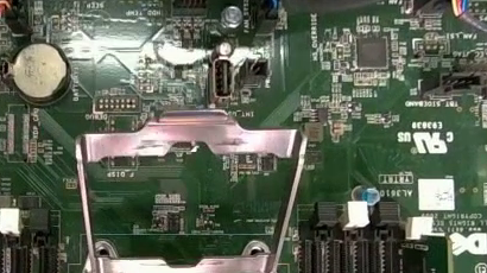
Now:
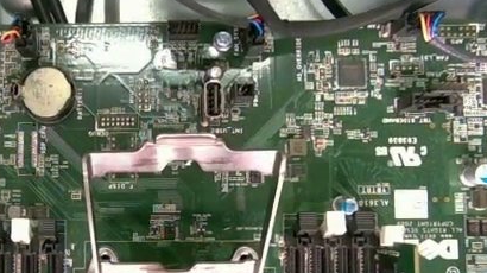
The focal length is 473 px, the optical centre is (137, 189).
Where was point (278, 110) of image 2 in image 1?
[292, 93]
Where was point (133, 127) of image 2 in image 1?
[134, 110]
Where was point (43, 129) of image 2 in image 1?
[35, 112]
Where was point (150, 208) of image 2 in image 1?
[152, 198]
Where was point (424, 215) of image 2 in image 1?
[451, 207]
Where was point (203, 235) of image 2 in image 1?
[211, 228]
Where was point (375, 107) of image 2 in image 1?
[398, 89]
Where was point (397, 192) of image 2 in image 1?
[421, 182]
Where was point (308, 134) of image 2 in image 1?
[324, 118]
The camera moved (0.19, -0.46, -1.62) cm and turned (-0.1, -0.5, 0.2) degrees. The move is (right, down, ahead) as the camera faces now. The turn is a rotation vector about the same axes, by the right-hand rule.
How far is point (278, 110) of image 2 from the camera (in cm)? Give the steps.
Match in image 1: (292, 93)
Lens distortion: small
Corrected for the turn = (292, 93) rotated by (0.1, 0.5, -0.2) degrees = (296, 91)
Parallax in y = 91 - 110 = -19 px
Pixels from centre = 91 - 189 = -98 px
Depth = (focal length * move down - pixels from centre * move ahead) / parallax = (473 * (-0.46) - (-98) * (-1.62)) / (-19) = (-217.58 - 158.76) / (-19) = -376.34 / (-19) = 19.8 cm
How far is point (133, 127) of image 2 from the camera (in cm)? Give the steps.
Match in image 1: (134, 110)
Lens distortion: small
Corrected for the turn = (134, 110) rotated by (0.1, 0.5, -0.2) degrees = (138, 109)
Parallax in y = 109 - 127 = -18 px
Pixels from centre = 109 - 189 = -80 px
Depth = (focal length * move down - pixels from centre * move ahead) / parallax = (473 * (-0.46) - (-80) * (-1.62)) / (-18) = (-217.58 - 129.6) / (-18) = -347.18 / (-18) = 19.3 cm
